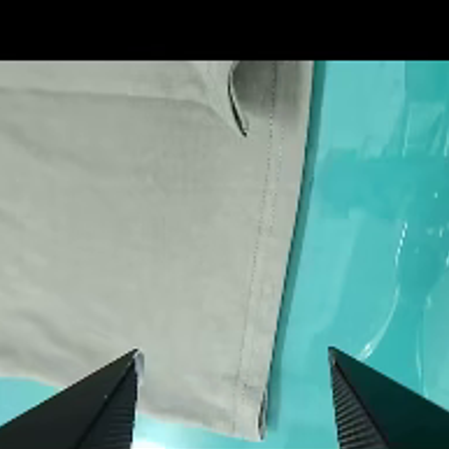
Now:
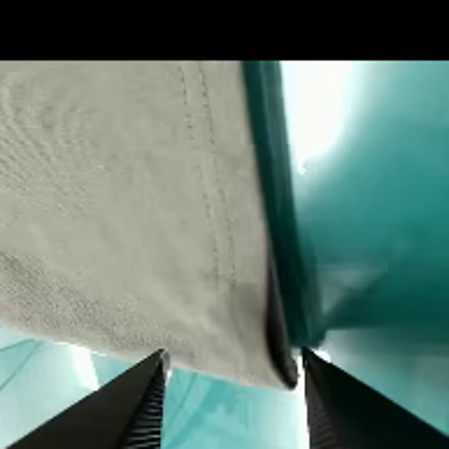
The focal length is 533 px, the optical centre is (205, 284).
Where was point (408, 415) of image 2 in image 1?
on the gripper
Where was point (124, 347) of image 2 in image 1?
[160, 412]
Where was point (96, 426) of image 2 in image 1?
on the gripper
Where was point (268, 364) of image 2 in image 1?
[260, 426]
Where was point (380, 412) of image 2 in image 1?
on the gripper
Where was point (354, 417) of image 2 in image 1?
on the gripper
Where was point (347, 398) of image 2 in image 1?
on the gripper
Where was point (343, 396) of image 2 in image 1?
on the gripper
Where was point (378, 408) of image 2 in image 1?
on the gripper
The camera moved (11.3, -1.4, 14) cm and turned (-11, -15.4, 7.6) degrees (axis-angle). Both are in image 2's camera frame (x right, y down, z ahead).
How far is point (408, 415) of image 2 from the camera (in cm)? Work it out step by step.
Match in image 1: it moves with the camera, so can't triangulate
Depth by eye ≈ 12.3 cm
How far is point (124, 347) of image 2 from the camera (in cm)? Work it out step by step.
Match in image 1: (160, 412)
Lens distortion: small
Without the rotation = (160, 412) rotated by (11, 15.4, -7.6) degrees = (314, 303)
Parallax in x = 314 - 124 = 190 px
Pixels from centre = 314 - 205 = 109 px
Depth = (focal length · move right - pixels from centre · move ahead) / parallax = (533 · 11.3 - 109 · 14) / 190 = (6022.9 - 1526) / 190 = 4496.9 / 190 = 23.7 cm
